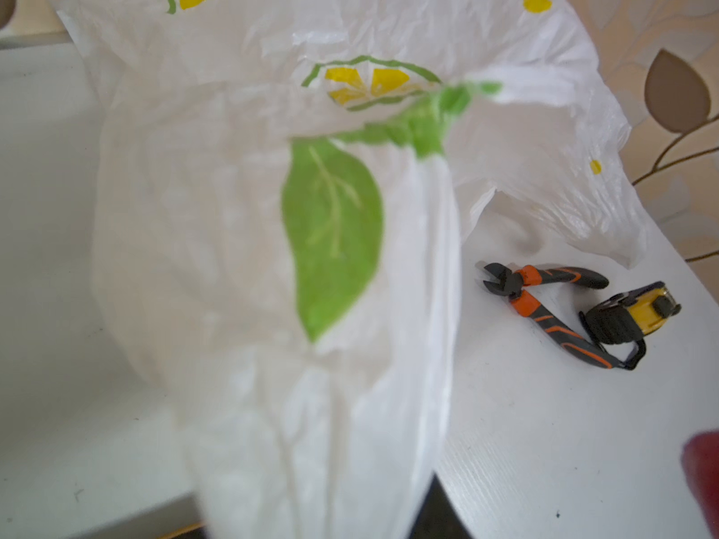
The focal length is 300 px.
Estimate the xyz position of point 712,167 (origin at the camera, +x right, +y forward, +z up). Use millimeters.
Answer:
(490, 421, 133)

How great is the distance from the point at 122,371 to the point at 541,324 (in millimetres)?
350

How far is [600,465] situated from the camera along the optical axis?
0.915 feet

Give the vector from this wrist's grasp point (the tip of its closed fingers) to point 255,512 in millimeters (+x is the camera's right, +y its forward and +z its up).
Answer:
(-37, 16, -33)

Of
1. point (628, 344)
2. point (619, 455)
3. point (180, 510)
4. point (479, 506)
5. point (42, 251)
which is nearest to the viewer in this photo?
point (180, 510)

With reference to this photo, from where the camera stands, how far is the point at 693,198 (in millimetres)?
446

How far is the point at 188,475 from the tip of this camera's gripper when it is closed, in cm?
15.5

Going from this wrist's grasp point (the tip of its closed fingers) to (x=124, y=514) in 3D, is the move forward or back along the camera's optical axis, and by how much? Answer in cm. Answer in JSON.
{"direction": "forward", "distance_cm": 7.8}

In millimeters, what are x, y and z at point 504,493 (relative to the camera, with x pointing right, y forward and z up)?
(117, 244, -169)

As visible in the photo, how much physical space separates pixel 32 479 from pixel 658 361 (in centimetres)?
55.3

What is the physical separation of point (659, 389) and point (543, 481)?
0.636 ft

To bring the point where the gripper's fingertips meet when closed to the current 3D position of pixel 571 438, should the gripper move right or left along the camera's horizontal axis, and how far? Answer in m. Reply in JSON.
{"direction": "right", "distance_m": 0.197}

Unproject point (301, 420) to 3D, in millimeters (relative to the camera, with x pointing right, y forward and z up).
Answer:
(-19, 97, -46)

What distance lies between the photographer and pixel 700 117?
410mm

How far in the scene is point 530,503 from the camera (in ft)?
0.81

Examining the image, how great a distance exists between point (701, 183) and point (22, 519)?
76.4cm

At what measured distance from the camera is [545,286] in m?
0.33

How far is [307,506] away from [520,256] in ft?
1.08

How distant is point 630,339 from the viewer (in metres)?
0.29

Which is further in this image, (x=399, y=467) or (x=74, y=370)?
(x=74, y=370)

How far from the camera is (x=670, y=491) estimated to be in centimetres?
29.4

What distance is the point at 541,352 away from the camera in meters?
0.30

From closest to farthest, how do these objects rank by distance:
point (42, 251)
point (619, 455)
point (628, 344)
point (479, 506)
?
point (42, 251)
point (479, 506)
point (619, 455)
point (628, 344)

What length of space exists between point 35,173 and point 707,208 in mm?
773

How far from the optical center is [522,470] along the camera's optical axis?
0.26 metres

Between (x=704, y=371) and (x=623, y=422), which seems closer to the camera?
(x=623, y=422)

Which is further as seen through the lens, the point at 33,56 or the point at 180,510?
the point at 33,56
